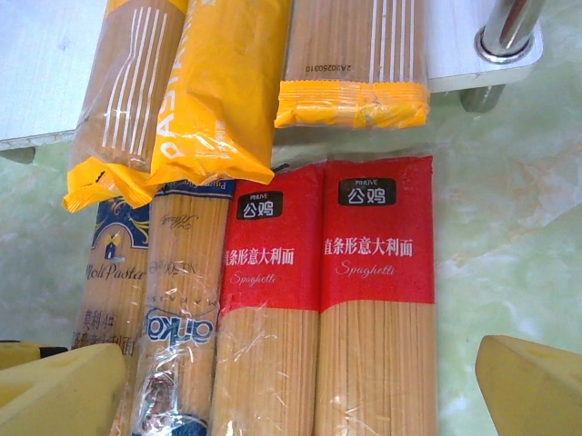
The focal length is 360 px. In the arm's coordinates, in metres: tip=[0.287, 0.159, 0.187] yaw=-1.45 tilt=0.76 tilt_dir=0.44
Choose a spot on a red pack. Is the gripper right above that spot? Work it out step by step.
Red pack: pixel (378, 258)
Going straight down, the gripper lands at: (364, 335)
Error right in the image ~ 0.013 m
Error up in the image ~ 0.048 m
Image right, in the arm's axes = (cos(yaw), sin(yaw)) = (cos(-1.45), sin(-1.45)) = (0.121, -0.993)
Image up, in the arm's axes = (-sin(yaw), cos(yaw)) = (0.993, 0.121)
Move = error right * image right + error up * image up = 0.013 * (0.121, -0.993) + 0.048 * (0.993, 0.121) = (0.049, -0.007) m
New position = tip + move = (0.287, 0.159) + (0.049, -0.007) = (0.336, 0.152) m
Distance to move = sqrt(0.049**2 + (-0.007)**2) = 0.049 m
Lined up (within 0.02 m)? 0.049 >= 0.02, so no
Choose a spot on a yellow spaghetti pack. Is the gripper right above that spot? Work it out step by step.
Yellow spaghetti pack: pixel (219, 106)
Going straight down, the gripper lands at: (364, 335)
Error right in the image ~ -0.064 m
Error up in the image ~ 0.130 m
Image right, in the arm's axes = (cos(yaw), sin(yaw)) = (cos(-1.45), sin(-1.45)) = (0.121, -0.993)
Image up, in the arm's axes = (-sin(yaw), cos(yaw)) = (0.993, 0.121)
Move = error right * image right + error up * image up = -0.064 * (0.121, -0.993) + 0.130 * (0.993, 0.121) = (0.121, 0.079) m
New position = tip + move = (0.287, 0.159) + (0.121, 0.079) = (0.408, 0.238) m
Distance to move = sqrt(0.121**2 + 0.079**2) = 0.145 m
Lined up (within 0.02 m)? 0.145 >= 0.02, so no
